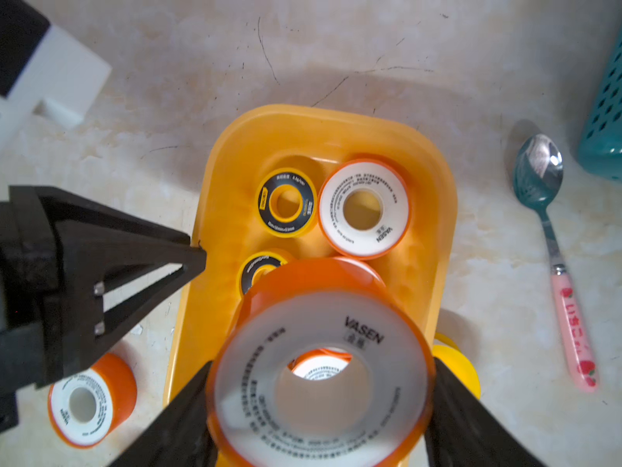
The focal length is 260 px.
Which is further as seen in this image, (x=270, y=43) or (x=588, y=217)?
(x=270, y=43)

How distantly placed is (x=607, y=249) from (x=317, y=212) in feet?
0.737

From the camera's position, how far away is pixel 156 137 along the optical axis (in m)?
0.267

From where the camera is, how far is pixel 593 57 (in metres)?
0.191

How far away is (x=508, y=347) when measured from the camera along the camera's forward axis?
0.205m

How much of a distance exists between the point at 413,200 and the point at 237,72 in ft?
0.651

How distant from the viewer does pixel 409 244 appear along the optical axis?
208mm

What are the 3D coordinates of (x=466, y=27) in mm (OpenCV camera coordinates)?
(132, -162, 210)

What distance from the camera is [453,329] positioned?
213mm

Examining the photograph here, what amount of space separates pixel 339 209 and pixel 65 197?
0.169 metres

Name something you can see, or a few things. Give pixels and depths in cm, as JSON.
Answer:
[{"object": "pink handle", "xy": [574, 323], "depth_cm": 18.7}]

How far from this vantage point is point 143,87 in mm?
270

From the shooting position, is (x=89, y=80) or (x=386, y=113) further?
(x=386, y=113)

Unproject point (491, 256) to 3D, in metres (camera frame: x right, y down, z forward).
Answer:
(0.147, 0.017, 0.207)

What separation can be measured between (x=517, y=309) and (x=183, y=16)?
0.394m

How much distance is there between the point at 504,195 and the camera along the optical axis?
0.204 m

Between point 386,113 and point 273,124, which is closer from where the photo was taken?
point 273,124

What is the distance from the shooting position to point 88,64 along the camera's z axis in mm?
109
